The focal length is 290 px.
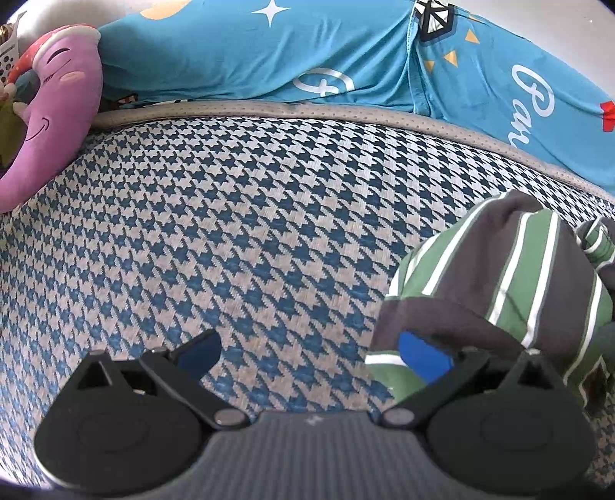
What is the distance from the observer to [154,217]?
0.781 ft

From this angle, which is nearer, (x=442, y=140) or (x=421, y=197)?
(x=421, y=197)

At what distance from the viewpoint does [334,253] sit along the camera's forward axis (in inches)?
8.68

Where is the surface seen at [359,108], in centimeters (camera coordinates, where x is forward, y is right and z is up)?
(31.4, 5.7, 19.4)

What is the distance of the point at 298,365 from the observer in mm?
180

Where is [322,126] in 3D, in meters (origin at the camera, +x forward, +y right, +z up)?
(0.305, 0.010, 0.161)

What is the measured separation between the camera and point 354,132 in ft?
0.982

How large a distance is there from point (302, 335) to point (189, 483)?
0.503ft

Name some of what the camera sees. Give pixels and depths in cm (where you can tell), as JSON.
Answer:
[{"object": "bed", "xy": [238, 230], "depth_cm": 23.0}, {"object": "striped shirt", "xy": [496, 284]}]

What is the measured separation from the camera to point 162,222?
235 mm

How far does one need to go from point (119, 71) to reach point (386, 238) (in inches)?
18.91

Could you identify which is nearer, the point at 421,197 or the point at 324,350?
the point at 324,350

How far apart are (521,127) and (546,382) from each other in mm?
380

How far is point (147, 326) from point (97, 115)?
40.4 centimetres

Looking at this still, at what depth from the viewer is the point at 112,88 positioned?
12.66 inches

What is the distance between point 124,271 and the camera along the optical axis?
20.9 centimetres

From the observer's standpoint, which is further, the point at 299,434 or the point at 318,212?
the point at 318,212

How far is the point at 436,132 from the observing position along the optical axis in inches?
11.97
